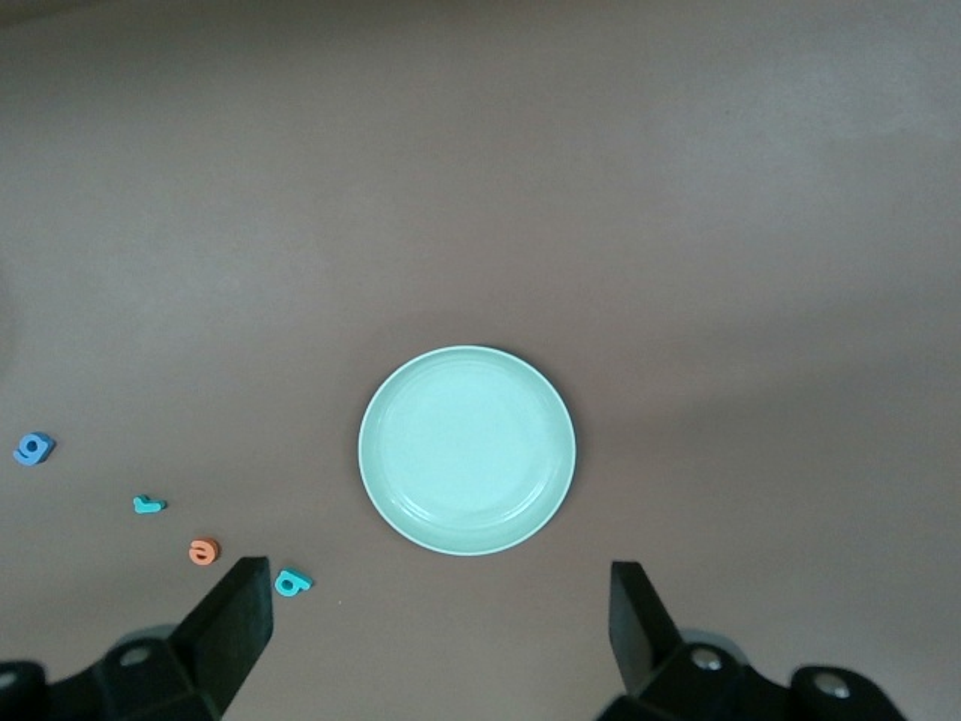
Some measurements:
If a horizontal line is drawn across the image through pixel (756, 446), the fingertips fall below it.
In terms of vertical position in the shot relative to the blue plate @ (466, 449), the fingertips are further down.
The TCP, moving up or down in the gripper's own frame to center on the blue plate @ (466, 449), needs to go 6.7 centimeters down.
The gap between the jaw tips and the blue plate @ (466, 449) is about 38.8 centimeters.
